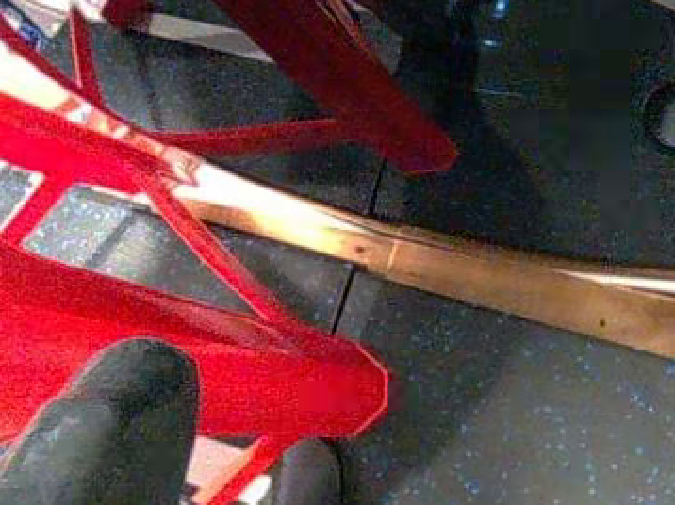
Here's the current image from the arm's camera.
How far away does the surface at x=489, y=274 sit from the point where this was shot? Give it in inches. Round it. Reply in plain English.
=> Relative to the camera, the surface at x=489, y=274 sits at a depth of 28 inches.
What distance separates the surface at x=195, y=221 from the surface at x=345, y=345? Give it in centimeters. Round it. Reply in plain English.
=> Going straight from the surface at x=195, y=221 to the surface at x=345, y=345 covers 18 centimeters.
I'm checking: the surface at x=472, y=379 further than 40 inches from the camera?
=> no
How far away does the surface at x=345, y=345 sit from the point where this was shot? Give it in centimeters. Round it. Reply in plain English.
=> From the viewpoint of this photo, the surface at x=345, y=345 is 65 centimeters away.
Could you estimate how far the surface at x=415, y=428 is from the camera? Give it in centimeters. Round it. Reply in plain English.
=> In camera coordinates, the surface at x=415, y=428 has a depth of 65 centimeters.
